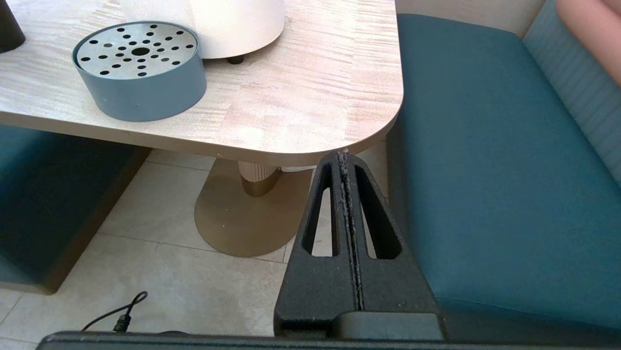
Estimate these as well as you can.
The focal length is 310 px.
- Where along the depth axis is the drip tray @ column 138, row 73, counting from the camera?
- The drip tray @ column 138, row 73 sits about 11.4 in away.
- Camera-to-point at column 389, row 35 range?
- The point at column 389, row 35 sits about 18.3 in away.
- From where the camera stands, is the point at column 269, row 222 or the point at column 597, row 194 closer?
- Going with the point at column 597, row 194.
- Depth to the point at column 13, row 194, please.
- That's 26.8 in.
- Work out how far the point at column 485, row 96 is from the camera's viewpoint.
- It's 34.8 in away.
- Relative to the camera, is the point at column 228, row 22 farther off than the point at column 161, row 234? (yes/no)
- no
- distance from the point at column 597, row 194 to the point at column 269, row 222?
- Close to 35.0 in.
